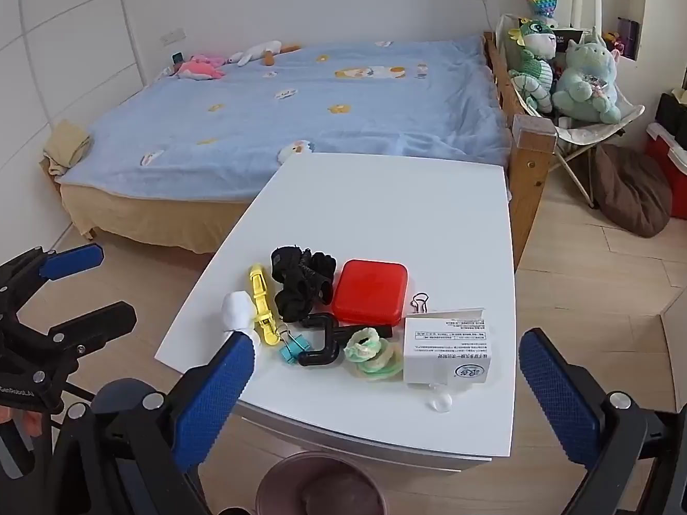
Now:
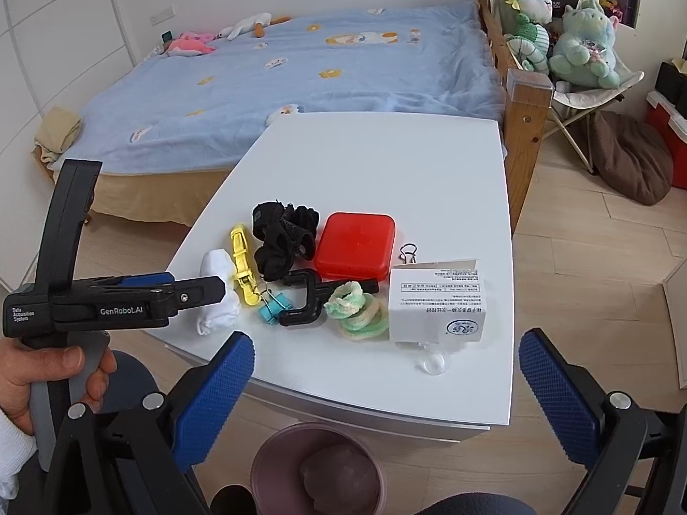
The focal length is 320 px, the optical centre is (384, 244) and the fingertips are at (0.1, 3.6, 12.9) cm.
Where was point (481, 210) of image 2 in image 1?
[487, 259]
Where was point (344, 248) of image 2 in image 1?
[360, 294]
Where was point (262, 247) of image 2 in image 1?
[282, 291]
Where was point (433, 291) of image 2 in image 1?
[444, 339]
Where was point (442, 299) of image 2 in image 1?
[452, 347]
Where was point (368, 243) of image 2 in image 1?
[382, 290]
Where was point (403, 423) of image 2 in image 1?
[408, 454]
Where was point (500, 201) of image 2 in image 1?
[504, 250]
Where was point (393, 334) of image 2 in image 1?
[406, 377]
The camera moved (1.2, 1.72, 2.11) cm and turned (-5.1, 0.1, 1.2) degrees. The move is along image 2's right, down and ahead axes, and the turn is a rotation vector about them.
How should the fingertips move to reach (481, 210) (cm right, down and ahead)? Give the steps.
In image 1: (487, 259)
Lens distortion: too large to triangulate
Depth ≈ 30.4 cm
Right of the camera ≈ 9.6 cm
Down from the camera ≈ -3.3 cm
Offset = (right, down, depth) - fingertips = (9.6, -3.3, 30.4) - (0.1, 3.6, 12.9) = (9.5, -6.9, 17.5) cm
Would the fingertips close on that exact spot? no
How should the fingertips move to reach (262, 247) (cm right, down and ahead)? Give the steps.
In image 1: (282, 291)
Lens distortion: too large to triangulate
Depth ≈ 25.8 cm
Right of the camera ≈ -10.4 cm
Down from the camera ≈ 0.3 cm
Offset = (right, down, depth) - fingertips = (-10.4, 0.3, 25.8) - (0.1, 3.6, 12.9) = (-10.5, -3.3, 12.9) cm
Would the fingertips close on that exact spot? no
